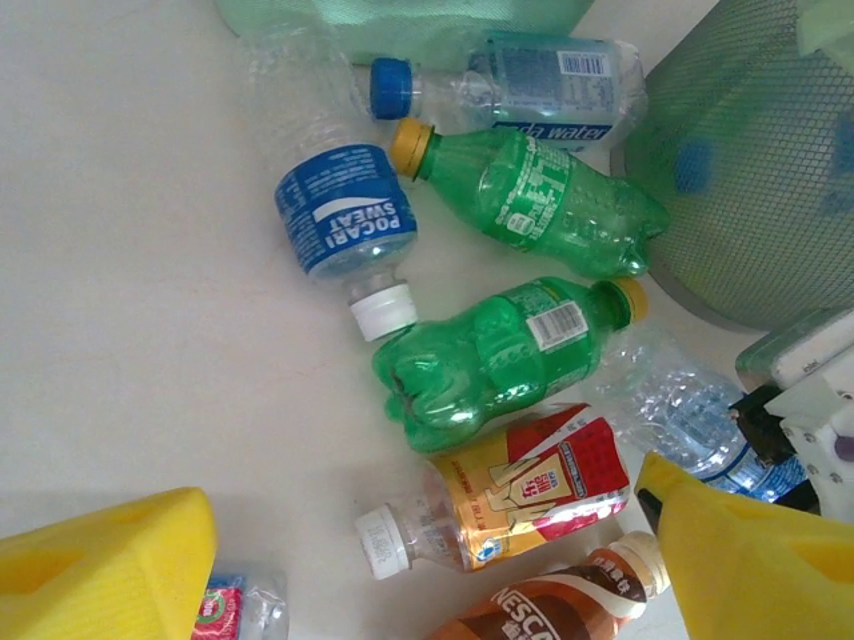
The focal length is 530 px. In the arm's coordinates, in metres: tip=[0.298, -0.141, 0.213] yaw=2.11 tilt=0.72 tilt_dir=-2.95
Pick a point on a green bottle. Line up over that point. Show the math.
Green bottle: at (526, 343)
Going straight down, the gripper lands at: (328, 464)
Offset right in the image: about 0.086 m
Offset up in the image: about 0.057 m
Image right, in the arm's axes = (cos(yaw), sin(yaw)) = (cos(2.11), sin(2.11)) = (-0.513, 0.858)
Image up, in the arm's axes = (-sin(yaw), cos(yaw)) = (-0.858, -0.513)
Move = offset right * image right + offset up * image up = 0.086 * (-0.513, 0.858) + 0.057 * (-0.858, -0.513) = (-0.093, 0.045) m
Goal = tip + move = (0.298, -0.141) + (-0.093, 0.045) = (0.205, -0.096) m
Distance to move = sqrt((-0.093)^2 + 0.045^2) = 0.103 m
Already lined up (within 0.02 m)? 0.103 >= 0.02, so no
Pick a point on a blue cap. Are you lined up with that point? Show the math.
Blue cap: at (390, 72)
Going straight down, the gripper lands at: (328, 464)
Offset right in the image: about 0.020 m
Offset up in the image: about 0.203 m
Image right, in the arm's axes = (cos(yaw), sin(yaw)) = (cos(2.11), sin(2.11)) = (-0.513, 0.858)
Image up, in the arm's axes = (-sin(yaw), cos(yaw)) = (-0.858, -0.513)
Move = offset right * image right + offset up * image up = 0.020 * (-0.513, 0.858) + 0.203 * (-0.858, -0.513) = (-0.184, -0.087) m
Goal = tip + move = (0.298, -0.141) + (-0.184, -0.087) = (0.114, -0.228) m
Distance to move = sqrt((-0.184)^2 + (-0.087)^2) = 0.204 m
Lined up (within 0.02 m)? 0.204 >= 0.02, so no
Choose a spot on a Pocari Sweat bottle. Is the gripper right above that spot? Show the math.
Pocari Sweat bottle: at (342, 203)
Going straight down, the gripper lands at: (328, 464)
Offset right in the image: about -0.004 m
Offset up in the image: about 0.120 m
Image right, in the arm's axes = (cos(yaw), sin(yaw)) = (cos(2.11), sin(2.11)) = (-0.513, 0.858)
Image up, in the arm's axes = (-sin(yaw), cos(yaw)) = (-0.858, -0.513)
Move = offset right * image right + offset up * image up = -0.004 * (-0.513, 0.858) + 0.120 * (-0.858, -0.513) = (-0.101, -0.065) m
Goal = tip + move = (0.298, -0.141) + (-0.101, -0.065) = (0.197, -0.206) m
Distance to move = sqrt((-0.101)^2 + (-0.065)^2) = 0.120 m
Lined up (within 0.02 m)? 0.120 >= 0.02, so no
